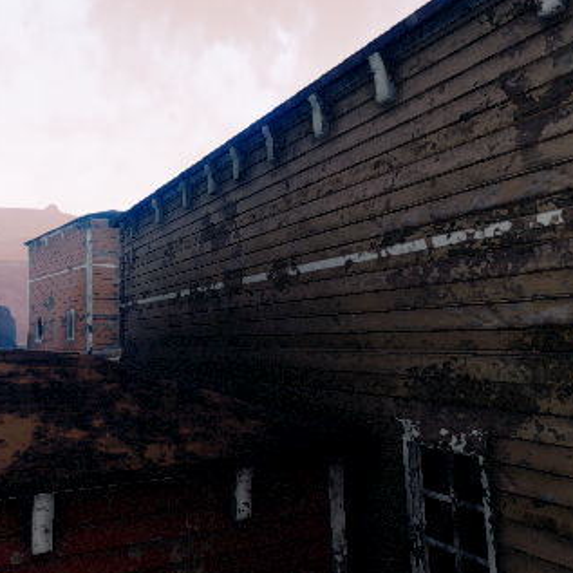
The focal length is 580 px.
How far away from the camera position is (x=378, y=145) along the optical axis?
631cm

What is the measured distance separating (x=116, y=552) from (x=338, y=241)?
3.98 meters

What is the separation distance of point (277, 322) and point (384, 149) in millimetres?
2840

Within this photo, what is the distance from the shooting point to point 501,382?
5.12m

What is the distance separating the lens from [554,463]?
4.76m

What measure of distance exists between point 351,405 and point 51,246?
2419 cm

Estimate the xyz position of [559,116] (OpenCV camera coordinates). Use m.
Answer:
(2.00, -1.30, 4.68)

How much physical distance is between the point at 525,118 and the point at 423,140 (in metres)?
1.07

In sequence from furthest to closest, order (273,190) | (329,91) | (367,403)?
(273,190), (329,91), (367,403)

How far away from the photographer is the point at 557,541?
4.75 m

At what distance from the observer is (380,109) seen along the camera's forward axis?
6.27 meters

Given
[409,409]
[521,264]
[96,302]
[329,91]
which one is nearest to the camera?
[521,264]

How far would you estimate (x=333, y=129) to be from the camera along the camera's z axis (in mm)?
6947

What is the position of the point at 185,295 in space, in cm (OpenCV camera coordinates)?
(-193, 14, 1064)

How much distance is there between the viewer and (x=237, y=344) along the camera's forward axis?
892cm

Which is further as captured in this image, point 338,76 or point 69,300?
point 69,300

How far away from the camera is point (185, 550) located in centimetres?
509

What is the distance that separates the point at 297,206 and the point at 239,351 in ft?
8.26

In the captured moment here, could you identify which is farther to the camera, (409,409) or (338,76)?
(338,76)

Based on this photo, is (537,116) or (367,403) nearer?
(537,116)

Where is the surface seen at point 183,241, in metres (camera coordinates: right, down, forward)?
(-1.99, -0.88, 10.75)

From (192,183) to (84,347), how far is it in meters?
15.8

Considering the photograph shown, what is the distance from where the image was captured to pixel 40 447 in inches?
183
